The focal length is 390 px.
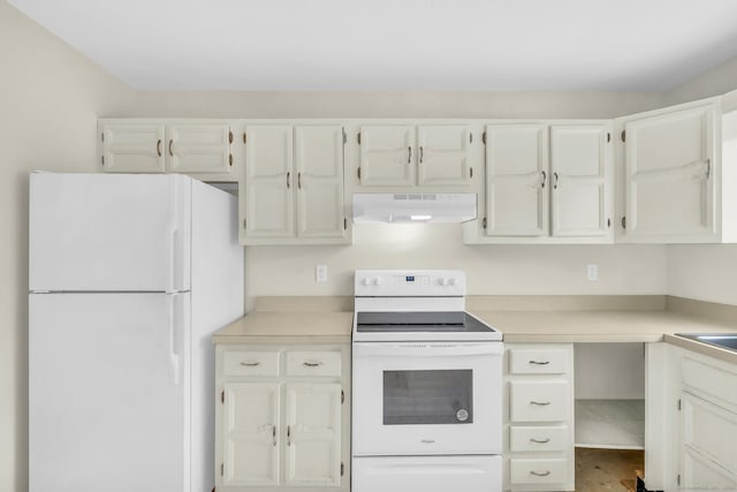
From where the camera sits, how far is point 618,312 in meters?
2.65

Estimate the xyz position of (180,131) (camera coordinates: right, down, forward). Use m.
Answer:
(-1.17, -0.71, 2.40)

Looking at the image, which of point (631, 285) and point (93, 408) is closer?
point (93, 408)

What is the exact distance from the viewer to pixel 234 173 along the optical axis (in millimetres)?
2420

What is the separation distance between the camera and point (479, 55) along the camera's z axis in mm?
2248

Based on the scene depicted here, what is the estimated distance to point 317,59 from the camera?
7.52 feet

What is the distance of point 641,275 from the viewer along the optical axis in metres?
2.76

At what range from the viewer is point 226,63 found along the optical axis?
2354mm

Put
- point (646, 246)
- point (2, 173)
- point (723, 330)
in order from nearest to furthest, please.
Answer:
point (2, 173) → point (723, 330) → point (646, 246)

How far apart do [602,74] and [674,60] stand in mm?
365

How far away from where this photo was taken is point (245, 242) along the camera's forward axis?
2412 mm

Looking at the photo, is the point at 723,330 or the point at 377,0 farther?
the point at 723,330

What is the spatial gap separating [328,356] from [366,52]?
170cm

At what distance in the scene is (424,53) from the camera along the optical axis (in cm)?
222

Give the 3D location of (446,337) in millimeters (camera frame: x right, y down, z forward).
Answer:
(405, 474, 2021)

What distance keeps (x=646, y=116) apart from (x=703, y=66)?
546mm

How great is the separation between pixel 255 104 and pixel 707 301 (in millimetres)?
3219

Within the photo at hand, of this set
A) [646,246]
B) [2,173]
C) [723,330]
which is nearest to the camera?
[2,173]

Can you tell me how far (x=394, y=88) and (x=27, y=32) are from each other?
201 cm

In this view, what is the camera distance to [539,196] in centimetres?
242

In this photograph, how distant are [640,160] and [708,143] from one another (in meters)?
0.32

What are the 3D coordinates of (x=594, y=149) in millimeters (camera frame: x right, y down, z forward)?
(1411, -603, 2420)

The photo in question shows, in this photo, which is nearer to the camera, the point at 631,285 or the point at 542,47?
the point at 542,47
